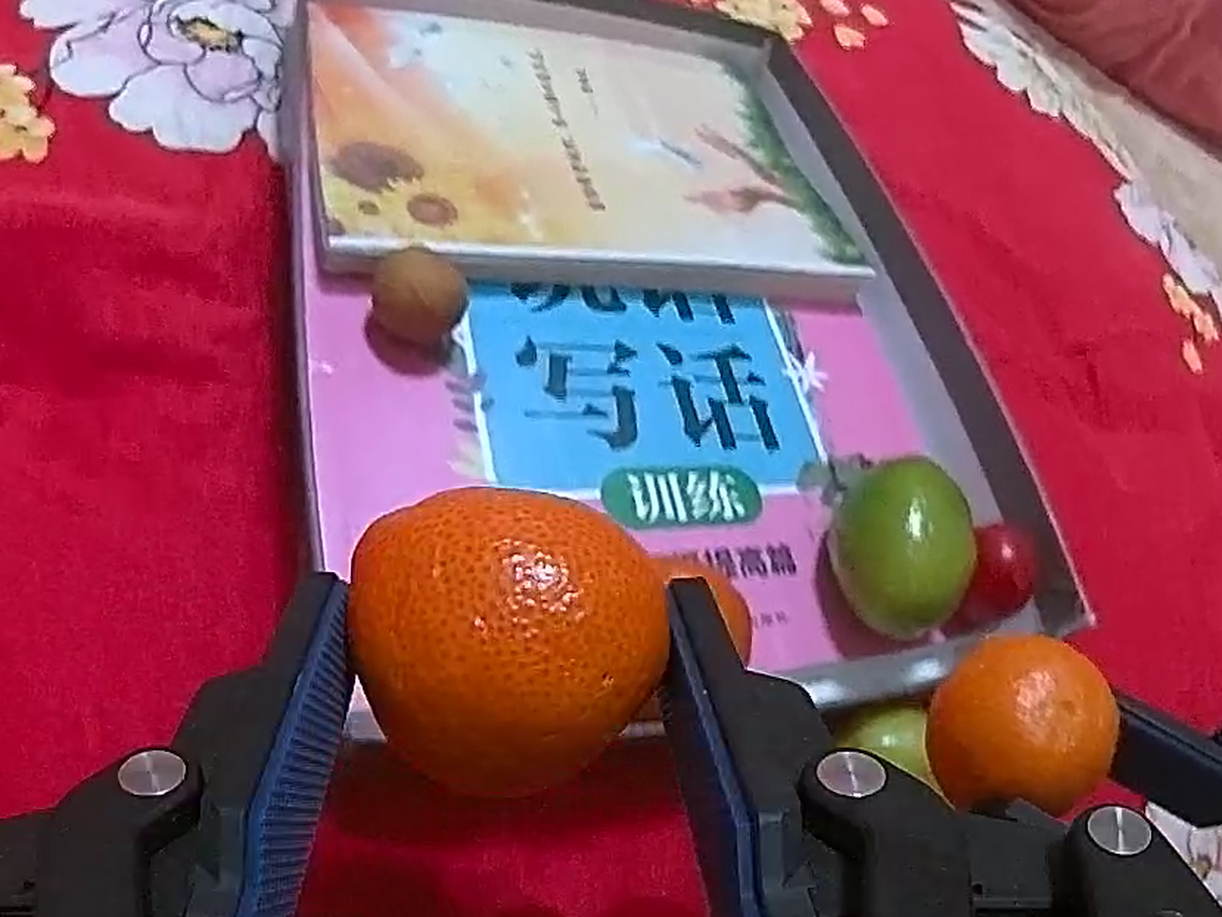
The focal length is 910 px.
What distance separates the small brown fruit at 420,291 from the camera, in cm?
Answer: 24.3cm
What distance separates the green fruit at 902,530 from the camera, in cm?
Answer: 22.6cm
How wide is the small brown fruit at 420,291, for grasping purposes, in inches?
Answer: 1.0in
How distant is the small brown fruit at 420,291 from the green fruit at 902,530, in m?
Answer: 0.146m
